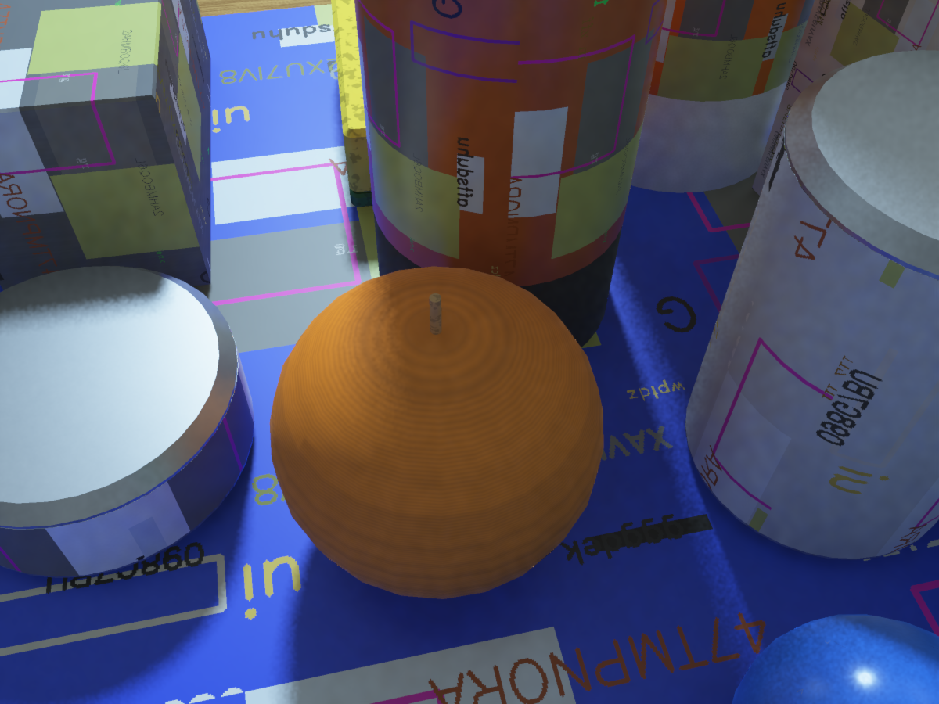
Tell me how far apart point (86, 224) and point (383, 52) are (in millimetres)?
119

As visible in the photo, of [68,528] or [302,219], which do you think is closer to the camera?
[68,528]

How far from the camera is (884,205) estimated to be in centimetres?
16.5

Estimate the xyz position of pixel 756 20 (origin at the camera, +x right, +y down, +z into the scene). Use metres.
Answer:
(0.090, -0.104, 0.281)

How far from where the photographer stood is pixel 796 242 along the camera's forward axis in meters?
0.18

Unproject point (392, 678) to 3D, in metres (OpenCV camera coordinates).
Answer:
(-0.019, 0.079, 0.218)

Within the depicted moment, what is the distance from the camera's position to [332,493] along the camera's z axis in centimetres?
18.8

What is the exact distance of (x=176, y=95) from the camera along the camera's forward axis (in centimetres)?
27.9

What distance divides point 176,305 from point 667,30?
0.17 meters

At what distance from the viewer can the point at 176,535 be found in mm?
234

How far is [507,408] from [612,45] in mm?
83

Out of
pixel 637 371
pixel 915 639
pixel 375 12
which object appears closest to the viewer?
pixel 915 639

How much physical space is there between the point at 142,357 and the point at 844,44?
223mm

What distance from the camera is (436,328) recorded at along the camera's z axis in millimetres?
189

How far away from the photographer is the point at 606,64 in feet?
0.66

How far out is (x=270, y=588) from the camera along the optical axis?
0.23 m

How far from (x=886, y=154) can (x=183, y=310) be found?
6.96 inches

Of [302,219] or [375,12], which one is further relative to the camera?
[302,219]

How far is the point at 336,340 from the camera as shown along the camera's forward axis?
0.20 meters

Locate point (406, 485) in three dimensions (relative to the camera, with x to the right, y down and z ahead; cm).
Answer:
(-1.3, 2.7, 18.2)

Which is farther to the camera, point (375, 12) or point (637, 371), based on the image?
point (637, 371)

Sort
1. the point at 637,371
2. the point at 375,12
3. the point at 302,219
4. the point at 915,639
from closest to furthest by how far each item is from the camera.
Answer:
the point at 915,639 < the point at 375,12 < the point at 637,371 < the point at 302,219

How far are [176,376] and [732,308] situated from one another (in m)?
0.14
